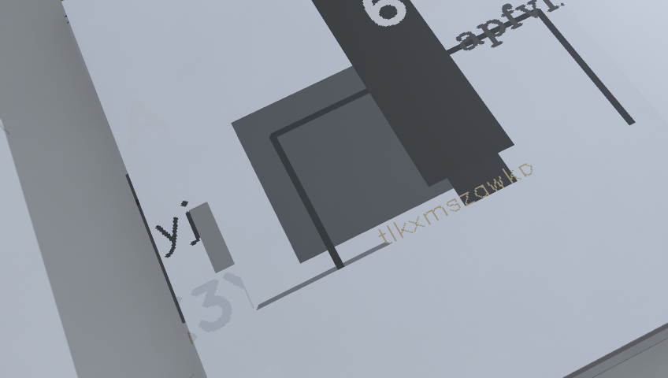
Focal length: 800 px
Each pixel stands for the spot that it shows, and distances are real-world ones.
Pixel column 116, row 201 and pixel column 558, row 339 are 13.2 cm apart.
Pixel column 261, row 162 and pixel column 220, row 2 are 6.1 cm apart.
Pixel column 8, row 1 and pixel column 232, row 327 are 16.4 cm apart.
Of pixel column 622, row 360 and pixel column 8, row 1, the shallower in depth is pixel column 622, row 360.
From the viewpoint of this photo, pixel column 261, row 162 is 21.5 cm away.
